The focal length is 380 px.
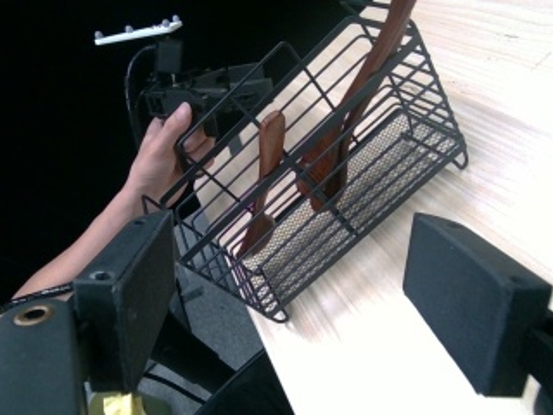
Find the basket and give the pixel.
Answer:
(355, 185)

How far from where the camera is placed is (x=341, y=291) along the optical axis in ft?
1.02

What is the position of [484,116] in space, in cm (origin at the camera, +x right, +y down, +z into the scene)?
(17.2, -7.5, 32.0)

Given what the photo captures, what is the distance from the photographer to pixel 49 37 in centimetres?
85.1

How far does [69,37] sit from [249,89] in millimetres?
758

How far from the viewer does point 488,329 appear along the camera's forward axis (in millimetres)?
71

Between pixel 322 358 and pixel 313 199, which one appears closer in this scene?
pixel 322 358

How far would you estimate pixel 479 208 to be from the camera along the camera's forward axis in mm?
282

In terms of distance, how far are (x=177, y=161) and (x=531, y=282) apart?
36.3 centimetres

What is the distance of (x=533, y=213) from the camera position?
0.849 feet

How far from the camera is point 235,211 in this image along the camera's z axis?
0.752 ft

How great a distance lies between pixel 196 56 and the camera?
1.00 metres

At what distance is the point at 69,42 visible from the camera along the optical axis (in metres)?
0.87

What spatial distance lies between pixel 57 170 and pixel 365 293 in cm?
105.5

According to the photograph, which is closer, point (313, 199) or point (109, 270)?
point (109, 270)

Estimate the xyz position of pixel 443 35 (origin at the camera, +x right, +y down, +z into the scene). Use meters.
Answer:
(0.173, -0.179, 0.401)

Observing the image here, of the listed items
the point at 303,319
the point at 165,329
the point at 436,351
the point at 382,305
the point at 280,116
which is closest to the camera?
the point at 280,116

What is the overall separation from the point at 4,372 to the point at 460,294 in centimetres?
8.1
